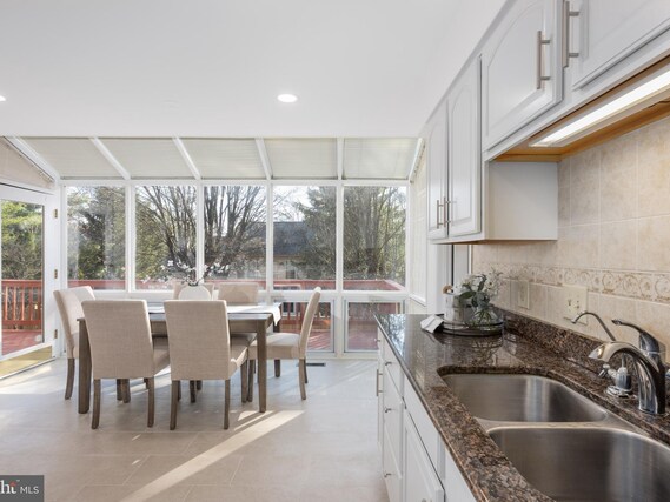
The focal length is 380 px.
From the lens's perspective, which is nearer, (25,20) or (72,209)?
(25,20)

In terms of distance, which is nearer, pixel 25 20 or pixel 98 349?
pixel 25 20

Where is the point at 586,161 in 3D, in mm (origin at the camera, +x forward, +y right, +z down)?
(1381, 912, -324)

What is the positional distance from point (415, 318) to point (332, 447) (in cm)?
101

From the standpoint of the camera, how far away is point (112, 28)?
80.6 inches

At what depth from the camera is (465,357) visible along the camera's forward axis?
147 centimetres

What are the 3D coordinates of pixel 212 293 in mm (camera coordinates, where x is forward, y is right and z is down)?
(4022, -1278, 442)

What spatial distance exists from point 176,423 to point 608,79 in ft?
10.2

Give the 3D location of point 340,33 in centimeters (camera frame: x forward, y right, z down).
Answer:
(209, 3, -118)

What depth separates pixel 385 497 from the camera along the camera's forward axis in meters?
2.01

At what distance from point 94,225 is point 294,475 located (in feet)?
13.5

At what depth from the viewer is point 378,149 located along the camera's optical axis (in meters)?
4.31

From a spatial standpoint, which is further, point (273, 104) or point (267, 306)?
point (267, 306)

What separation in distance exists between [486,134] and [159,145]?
389 cm

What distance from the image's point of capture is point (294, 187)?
4705 millimetres

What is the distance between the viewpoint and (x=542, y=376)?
1311 mm

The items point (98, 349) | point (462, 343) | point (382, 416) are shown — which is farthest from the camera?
point (98, 349)

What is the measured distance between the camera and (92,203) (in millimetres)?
4786

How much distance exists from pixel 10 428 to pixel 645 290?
3861mm

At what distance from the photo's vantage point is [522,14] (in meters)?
1.19

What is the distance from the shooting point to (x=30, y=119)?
3.27 meters

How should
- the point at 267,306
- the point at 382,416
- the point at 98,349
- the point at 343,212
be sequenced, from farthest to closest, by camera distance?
the point at 343,212, the point at 267,306, the point at 98,349, the point at 382,416

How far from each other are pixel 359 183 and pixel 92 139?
3.00 metres
